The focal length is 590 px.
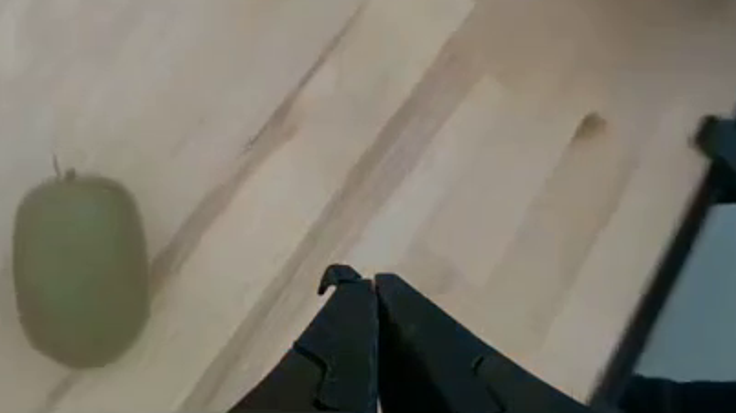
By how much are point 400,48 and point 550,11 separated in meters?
0.102

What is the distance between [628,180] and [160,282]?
10.61 inches

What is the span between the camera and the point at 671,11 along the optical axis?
386mm

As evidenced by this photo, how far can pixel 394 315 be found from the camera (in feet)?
0.286

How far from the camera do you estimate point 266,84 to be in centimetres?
27.1

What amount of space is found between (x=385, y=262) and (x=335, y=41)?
11.0 centimetres

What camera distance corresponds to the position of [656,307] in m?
0.359

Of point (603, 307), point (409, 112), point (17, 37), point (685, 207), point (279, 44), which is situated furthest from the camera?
point (685, 207)

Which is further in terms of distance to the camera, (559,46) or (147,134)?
(559,46)

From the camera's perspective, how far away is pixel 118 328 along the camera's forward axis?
7.80 inches

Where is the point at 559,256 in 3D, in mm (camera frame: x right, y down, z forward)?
(103, 27, 333)

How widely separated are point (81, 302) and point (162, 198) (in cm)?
6.8

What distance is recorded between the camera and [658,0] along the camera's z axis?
382mm

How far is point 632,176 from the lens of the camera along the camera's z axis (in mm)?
361

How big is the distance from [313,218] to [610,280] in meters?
0.180

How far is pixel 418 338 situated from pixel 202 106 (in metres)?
0.205

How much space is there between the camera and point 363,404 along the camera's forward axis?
0.062 metres

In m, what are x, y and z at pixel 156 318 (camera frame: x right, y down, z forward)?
(-0.088, 0.047, 0.241)

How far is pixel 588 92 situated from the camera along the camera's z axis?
352 mm

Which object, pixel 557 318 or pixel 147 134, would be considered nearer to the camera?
pixel 147 134

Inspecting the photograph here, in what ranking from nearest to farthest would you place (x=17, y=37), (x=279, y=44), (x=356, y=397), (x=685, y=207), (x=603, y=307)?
1. (x=356, y=397)
2. (x=17, y=37)
3. (x=279, y=44)
4. (x=603, y=307)
5. (x=685, y=207)

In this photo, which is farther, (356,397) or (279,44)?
(279,44)

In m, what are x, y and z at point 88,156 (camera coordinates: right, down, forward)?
(-0.116, -0.021, 0.235)
